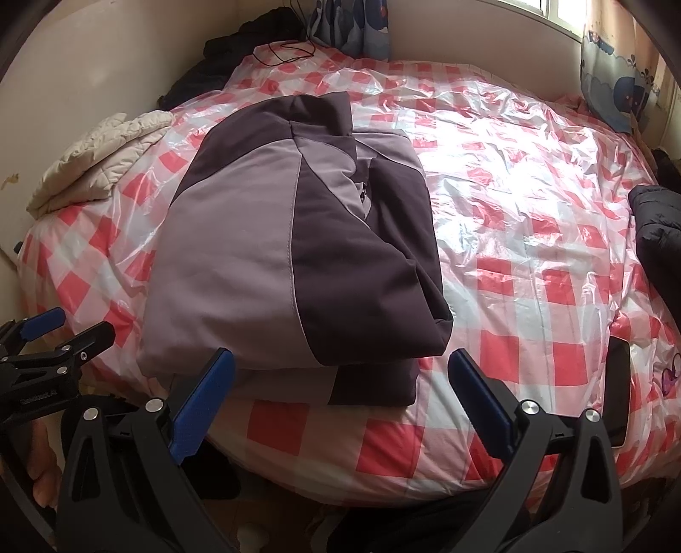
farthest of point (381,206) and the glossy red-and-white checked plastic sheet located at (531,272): the glossy red-and-white checked plastic sheet located at (531,272)
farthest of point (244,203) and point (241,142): point (241,142)
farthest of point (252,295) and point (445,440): point (445,440)
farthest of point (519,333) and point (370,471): point (519,333)
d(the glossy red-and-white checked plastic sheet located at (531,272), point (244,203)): 35.0 centimeters
